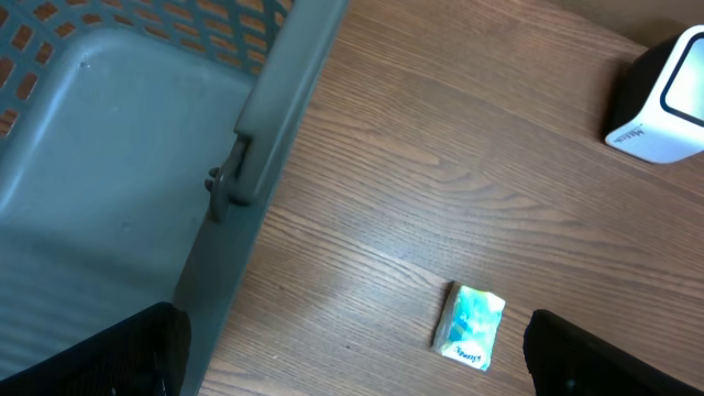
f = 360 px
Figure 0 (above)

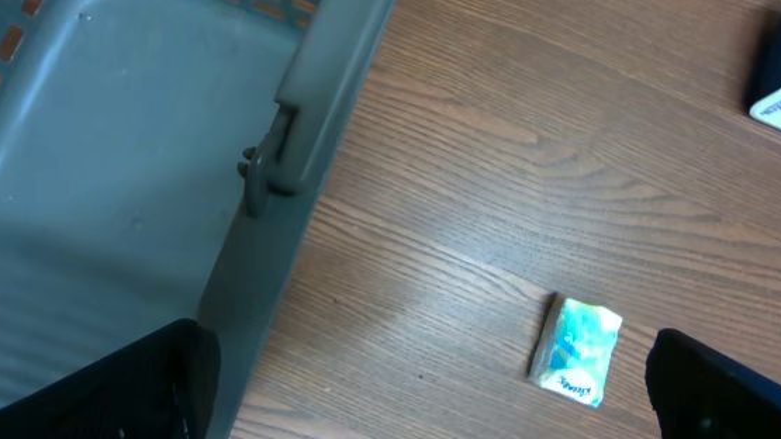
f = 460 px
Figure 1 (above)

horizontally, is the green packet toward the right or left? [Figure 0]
Right.

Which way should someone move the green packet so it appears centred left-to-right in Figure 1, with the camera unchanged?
Left.

